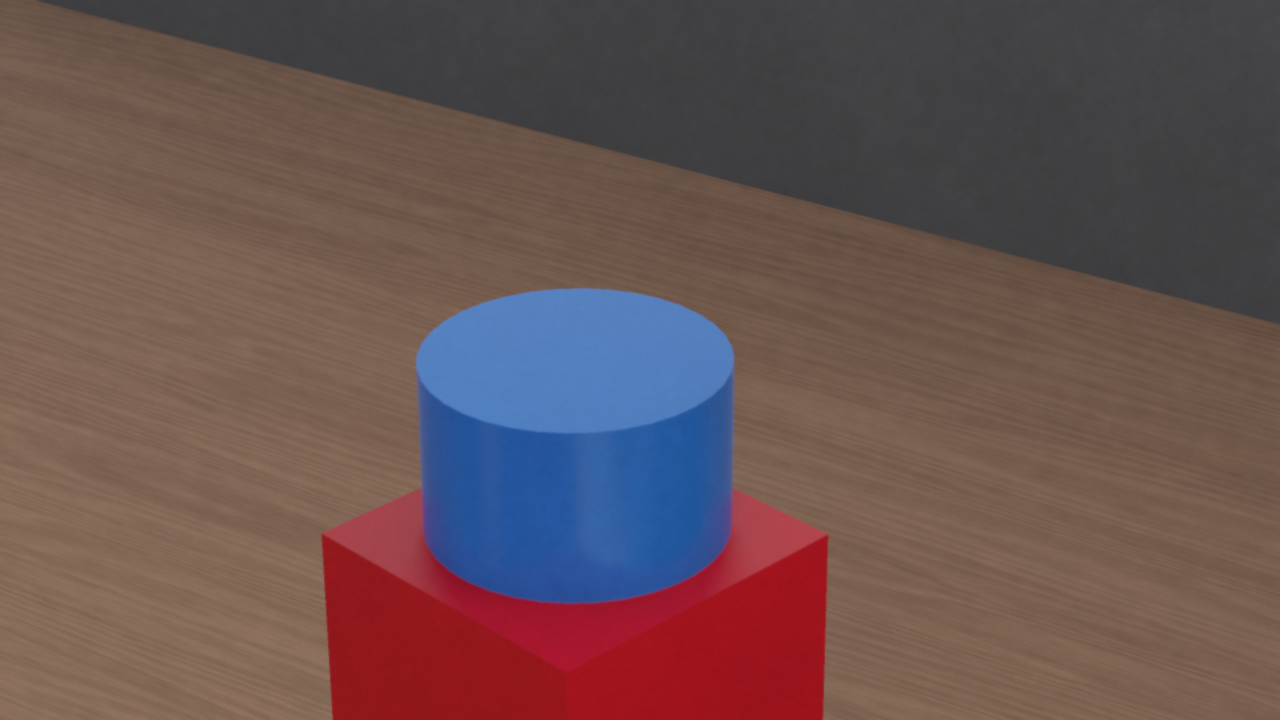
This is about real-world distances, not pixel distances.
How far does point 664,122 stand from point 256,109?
0.150 metres

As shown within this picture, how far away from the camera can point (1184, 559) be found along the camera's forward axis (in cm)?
77.4

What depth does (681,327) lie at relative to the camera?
0.395 meters

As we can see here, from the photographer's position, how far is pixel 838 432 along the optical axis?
2.742 ft

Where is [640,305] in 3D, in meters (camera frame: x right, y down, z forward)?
(0.000, -0.007, 0.401)

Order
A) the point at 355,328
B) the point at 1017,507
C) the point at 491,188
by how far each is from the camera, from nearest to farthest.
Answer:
the point at 1017,507 < the point at 355,328 < the point at 491,188

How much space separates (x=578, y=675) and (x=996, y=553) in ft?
1.382

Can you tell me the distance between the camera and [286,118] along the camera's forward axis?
1.039m

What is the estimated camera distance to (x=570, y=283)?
3.022 feet

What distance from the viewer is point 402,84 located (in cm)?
105.4

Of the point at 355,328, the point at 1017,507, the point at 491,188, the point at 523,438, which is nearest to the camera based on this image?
the point at 523,438

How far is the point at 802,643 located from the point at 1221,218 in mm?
521

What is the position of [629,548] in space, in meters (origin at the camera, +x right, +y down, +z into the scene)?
(-0.001, 0.024, 0.378)

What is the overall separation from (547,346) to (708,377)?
0.022 meters

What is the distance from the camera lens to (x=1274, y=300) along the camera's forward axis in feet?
2.927

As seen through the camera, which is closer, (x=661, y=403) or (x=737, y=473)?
(x=661, y=403)

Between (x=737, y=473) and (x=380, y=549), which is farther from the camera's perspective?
(x=737, y=473)

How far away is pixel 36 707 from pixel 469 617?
0.363m

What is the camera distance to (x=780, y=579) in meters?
0.391

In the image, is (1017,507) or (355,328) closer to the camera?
(1017,507)

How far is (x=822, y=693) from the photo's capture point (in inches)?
16.00

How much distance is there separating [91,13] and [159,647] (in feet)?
1.466

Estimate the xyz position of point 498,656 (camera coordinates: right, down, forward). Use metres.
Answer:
(-0.018, 0.037, 0.376)
